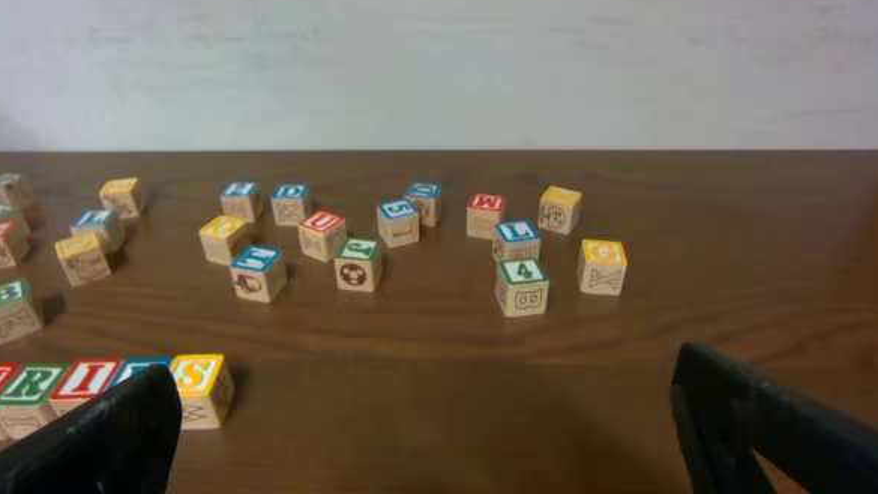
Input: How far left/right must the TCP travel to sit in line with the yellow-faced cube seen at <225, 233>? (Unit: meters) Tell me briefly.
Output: 0.159 metres left, more or less.
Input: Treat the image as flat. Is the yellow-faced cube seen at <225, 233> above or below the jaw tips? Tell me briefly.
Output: In the image, the yellow-faced cube seen at <225, 233> is above the jaw tips.
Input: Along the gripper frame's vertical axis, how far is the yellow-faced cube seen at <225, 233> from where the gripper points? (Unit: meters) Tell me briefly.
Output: Move the gripper 0.107 metres down.
